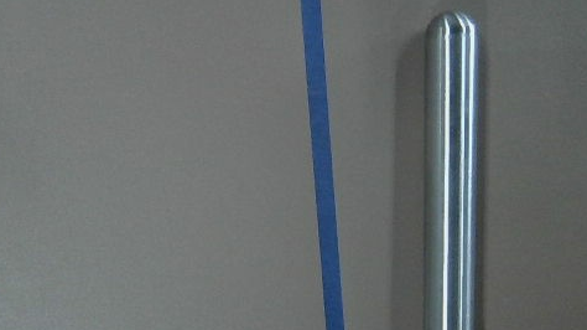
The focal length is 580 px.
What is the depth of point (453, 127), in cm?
27.9
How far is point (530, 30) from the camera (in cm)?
28.9
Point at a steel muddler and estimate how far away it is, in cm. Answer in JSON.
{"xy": [450, 201], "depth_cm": 28.3}
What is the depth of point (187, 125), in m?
0.294
